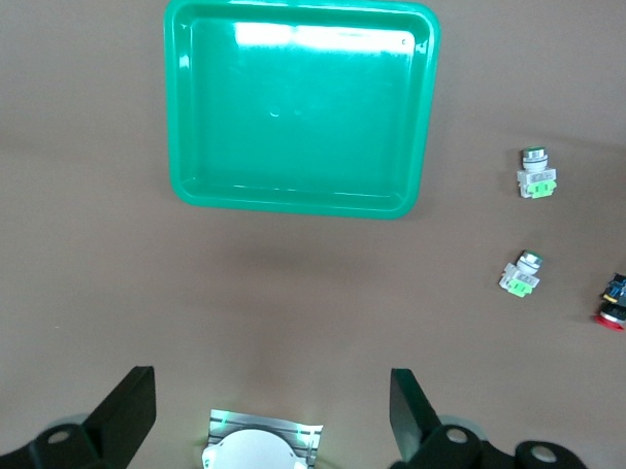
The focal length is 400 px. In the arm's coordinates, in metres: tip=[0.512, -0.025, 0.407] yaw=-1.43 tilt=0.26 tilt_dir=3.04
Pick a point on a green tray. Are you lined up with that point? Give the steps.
Green tray: at (188, 170)
Spot straight below the gripper: (309, 170)
Offset right in the picture ~ -0.167 m
Offset up in the picture ~ 0.005 m
Picture right, in the arm's axes = (cos(yaw), sin(yaw)) = (cos(-1.43), sin(-1.43)) = (0.140, -0.990)
Picture up, in the arm's axes = (-sin(yaw), cos(yaw)) = (0.990, 0.140)
Move = offset right * picture right + offset up * picture up = -0.167 * (0.140, -0.990) + 0.005 * (0.990, 0.140) = (-0.018, 0.166) m
Goal = tip + move = (0.512, -0.025) + (-0.018, 0.166) = (0.494, 0.141) m
Distance to move = sqrt((-0.018)**2 + 0.166**2) = 0.167 m
Lined up (within 0.02 m)? 0.167 >= 0.02, so no
